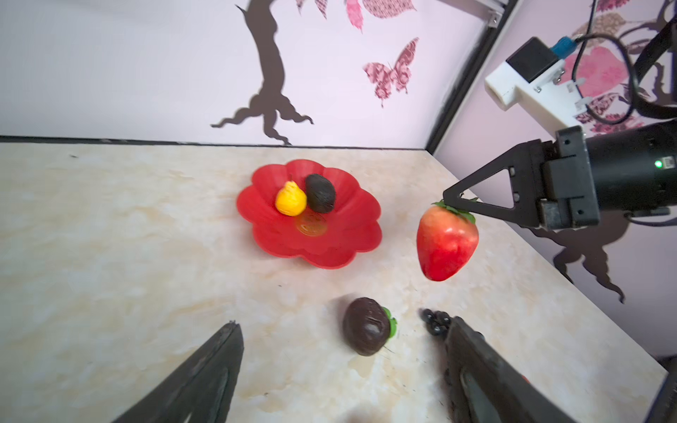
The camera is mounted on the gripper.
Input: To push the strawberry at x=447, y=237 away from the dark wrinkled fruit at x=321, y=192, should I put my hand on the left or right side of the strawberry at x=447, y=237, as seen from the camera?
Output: left
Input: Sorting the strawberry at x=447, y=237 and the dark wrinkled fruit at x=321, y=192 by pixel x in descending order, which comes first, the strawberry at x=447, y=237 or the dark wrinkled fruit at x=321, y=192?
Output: the strawberry
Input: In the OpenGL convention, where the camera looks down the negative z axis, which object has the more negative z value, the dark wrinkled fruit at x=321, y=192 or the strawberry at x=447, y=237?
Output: the dark wrinkled fruit
